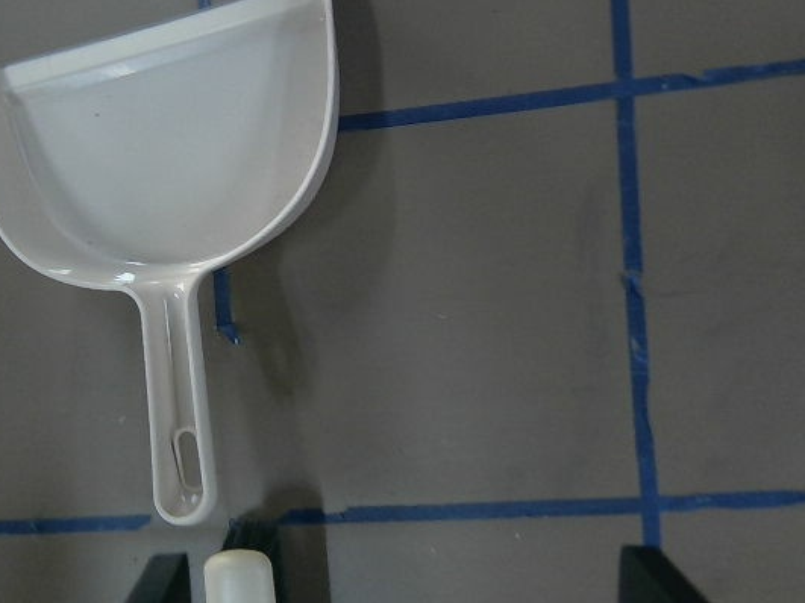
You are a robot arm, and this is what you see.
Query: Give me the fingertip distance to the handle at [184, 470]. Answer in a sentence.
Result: From the end effector fingertips to the handle at [184, 470] it is 27.4 centimetres.
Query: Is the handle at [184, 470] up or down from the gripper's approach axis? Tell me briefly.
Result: Go down.
